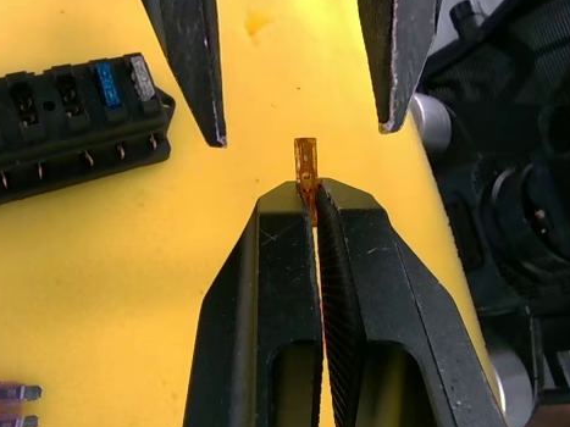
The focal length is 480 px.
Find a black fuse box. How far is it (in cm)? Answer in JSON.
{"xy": [15, 136], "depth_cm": 17.8}
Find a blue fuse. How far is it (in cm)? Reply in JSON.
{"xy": [103, 68], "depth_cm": 19.4}
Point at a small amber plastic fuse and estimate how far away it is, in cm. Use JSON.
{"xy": [305, 153], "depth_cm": 10.0}
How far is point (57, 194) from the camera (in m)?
0.204
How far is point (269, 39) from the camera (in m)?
0.271
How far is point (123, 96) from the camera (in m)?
0.199
